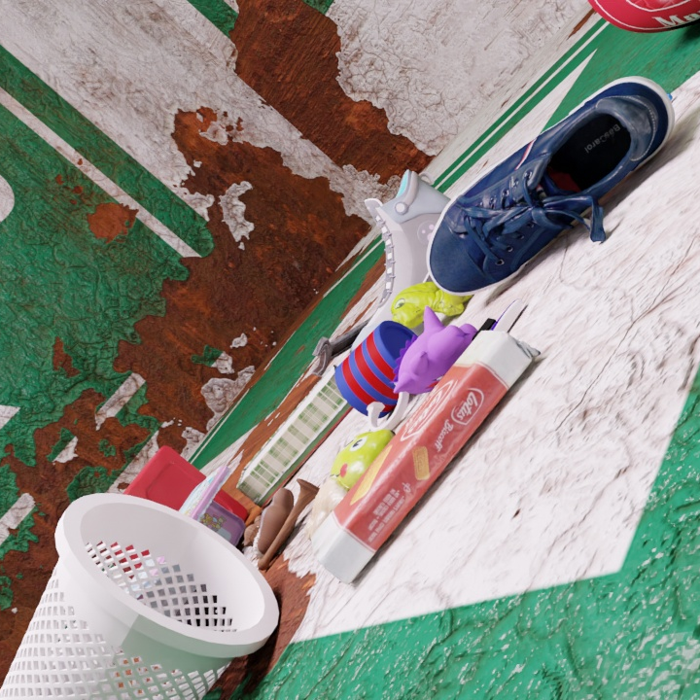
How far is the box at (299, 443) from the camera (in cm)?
120.2
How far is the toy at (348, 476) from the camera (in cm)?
78.6
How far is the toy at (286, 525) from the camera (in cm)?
92.9
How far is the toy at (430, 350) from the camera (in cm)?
85.2
